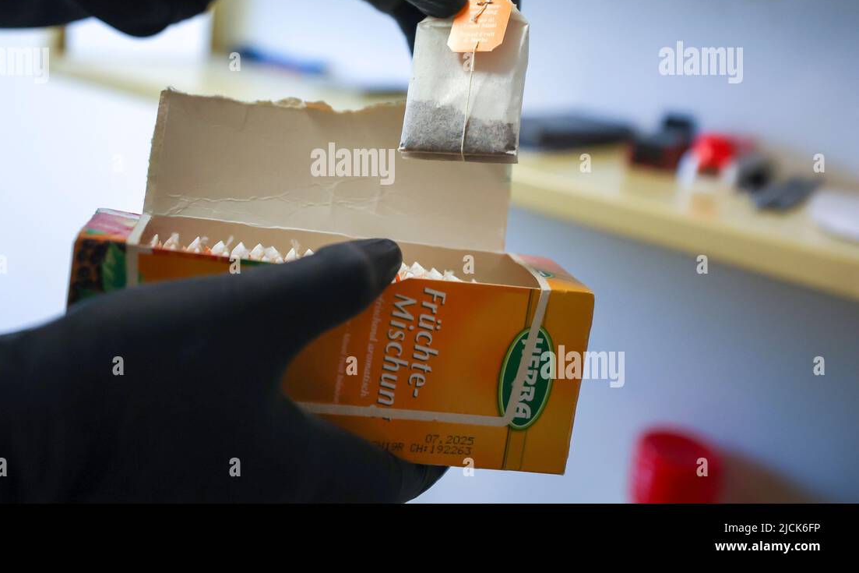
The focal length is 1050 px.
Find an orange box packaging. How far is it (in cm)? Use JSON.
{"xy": [417, 326], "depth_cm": 37.1}
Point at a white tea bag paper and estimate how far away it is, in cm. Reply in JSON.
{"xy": [467, 86], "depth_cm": 38.1}
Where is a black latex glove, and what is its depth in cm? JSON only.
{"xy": [157, 397], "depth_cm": 34.9}
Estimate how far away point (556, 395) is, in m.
0.38
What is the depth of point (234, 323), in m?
0.34
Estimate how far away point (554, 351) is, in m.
0.38
